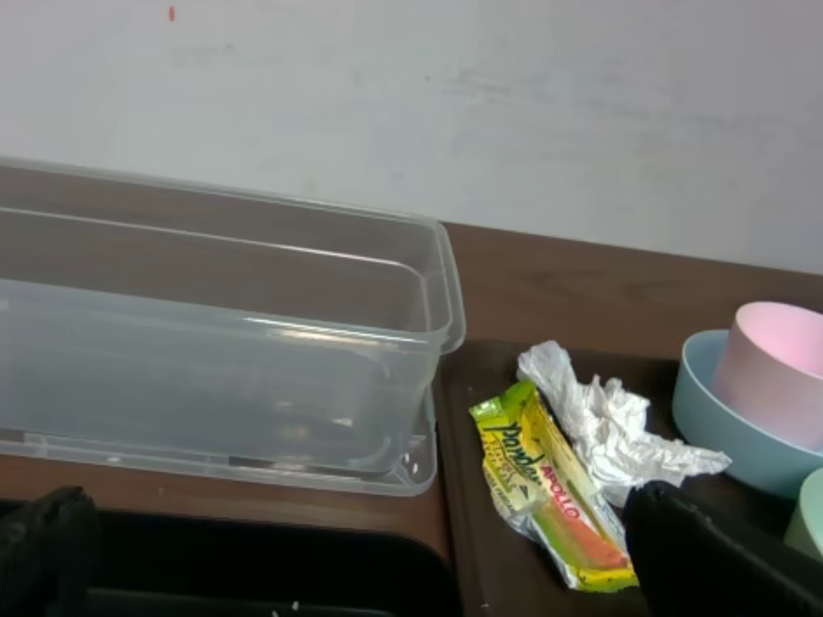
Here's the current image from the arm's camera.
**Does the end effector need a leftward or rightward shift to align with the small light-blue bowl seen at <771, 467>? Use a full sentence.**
To reach the small light-blue bowl, the hand has to go right.

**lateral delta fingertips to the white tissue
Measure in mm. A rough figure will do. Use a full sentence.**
Measured left/right from the fingertips, the white tissue sits 150 millimeters right.

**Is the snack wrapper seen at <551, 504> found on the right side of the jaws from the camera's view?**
Yes

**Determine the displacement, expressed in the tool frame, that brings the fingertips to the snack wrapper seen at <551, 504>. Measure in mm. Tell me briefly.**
You'd move 101 millimeters right, 149 millimeters down and 153 millimeters forward.

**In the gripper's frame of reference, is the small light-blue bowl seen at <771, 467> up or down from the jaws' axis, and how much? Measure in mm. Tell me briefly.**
It's 141 millimeters down.

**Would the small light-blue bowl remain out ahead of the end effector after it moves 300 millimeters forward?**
No

